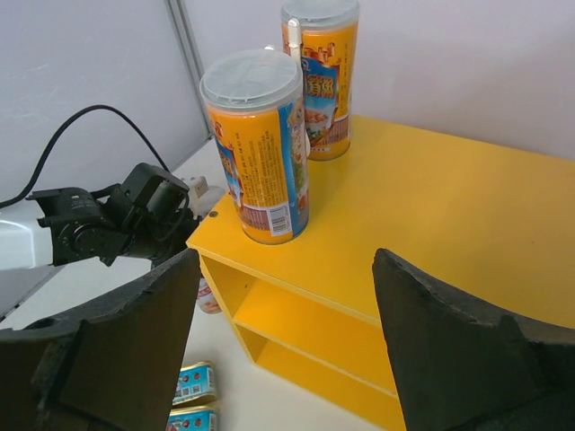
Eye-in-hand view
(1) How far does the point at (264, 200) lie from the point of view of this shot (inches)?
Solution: 10.5
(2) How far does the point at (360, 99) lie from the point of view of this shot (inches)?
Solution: 28.1
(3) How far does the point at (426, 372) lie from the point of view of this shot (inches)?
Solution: 3.7
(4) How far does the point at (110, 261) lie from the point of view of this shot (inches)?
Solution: 16.4
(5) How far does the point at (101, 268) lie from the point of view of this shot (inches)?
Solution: 29.2
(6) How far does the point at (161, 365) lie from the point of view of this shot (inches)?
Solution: 4.0
